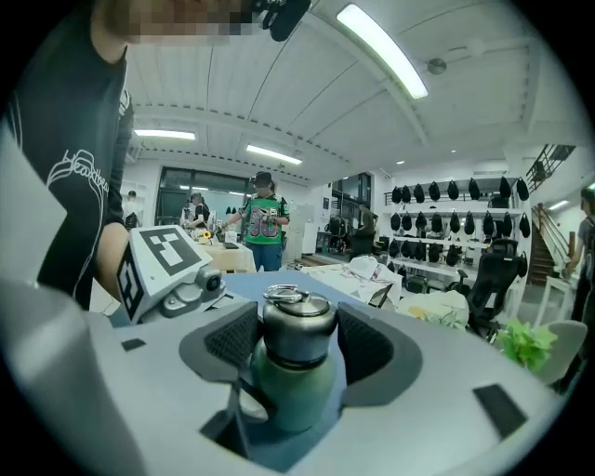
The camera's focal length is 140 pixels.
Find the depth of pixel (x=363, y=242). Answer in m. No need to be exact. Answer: 2.7 m.
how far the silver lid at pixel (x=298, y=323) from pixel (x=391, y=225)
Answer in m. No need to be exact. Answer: 2.3 m.
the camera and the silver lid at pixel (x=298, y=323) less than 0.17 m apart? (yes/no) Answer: Yes.
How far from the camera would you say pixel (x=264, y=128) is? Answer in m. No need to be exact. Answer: 2.1 m.
